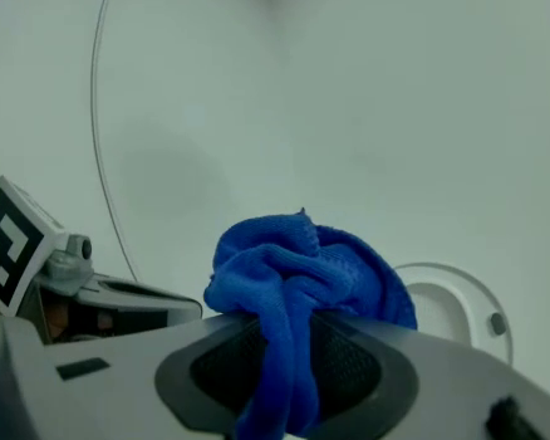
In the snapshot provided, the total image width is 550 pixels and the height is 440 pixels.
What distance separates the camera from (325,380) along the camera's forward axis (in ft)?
0.278

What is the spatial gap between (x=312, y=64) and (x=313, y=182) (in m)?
0.551

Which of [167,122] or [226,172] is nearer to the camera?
[167,122]

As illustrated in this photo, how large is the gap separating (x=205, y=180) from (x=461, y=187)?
772 mm

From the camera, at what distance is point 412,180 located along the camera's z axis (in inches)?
19.43

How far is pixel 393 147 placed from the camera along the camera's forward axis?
1.719 ft

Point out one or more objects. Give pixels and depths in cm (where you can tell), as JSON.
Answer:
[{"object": "raised lid", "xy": [460, 308]}, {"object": "cloth", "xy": [291, 284], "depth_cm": 9.9}]

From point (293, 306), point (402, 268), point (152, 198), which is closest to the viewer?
point (293, 306)

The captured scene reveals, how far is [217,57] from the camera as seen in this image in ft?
1.971

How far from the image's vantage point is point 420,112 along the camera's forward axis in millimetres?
434

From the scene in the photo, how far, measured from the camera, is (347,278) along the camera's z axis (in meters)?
0.097

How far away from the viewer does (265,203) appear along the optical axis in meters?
0.766

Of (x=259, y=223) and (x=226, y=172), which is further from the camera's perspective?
(x=226, y=172)

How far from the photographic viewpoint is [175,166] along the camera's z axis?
535mm

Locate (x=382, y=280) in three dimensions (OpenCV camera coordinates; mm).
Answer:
(62, 36, 99)

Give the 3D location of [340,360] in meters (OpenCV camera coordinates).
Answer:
(0.029, 0.065, 0.073)

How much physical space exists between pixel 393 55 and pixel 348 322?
78.8 centimetres

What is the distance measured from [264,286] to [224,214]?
1.895 ft
